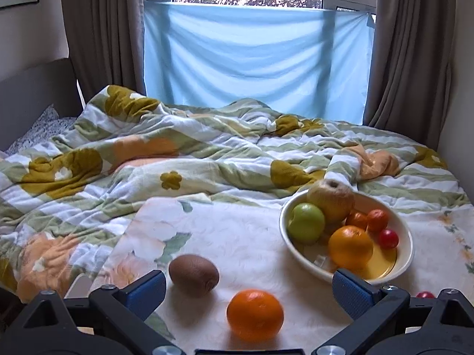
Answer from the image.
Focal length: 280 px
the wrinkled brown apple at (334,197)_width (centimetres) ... 6.5
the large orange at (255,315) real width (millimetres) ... 57
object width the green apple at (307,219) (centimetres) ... 4.7
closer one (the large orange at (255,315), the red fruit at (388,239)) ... large orange
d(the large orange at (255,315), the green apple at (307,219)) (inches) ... 6.0
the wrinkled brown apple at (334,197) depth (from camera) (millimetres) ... 373
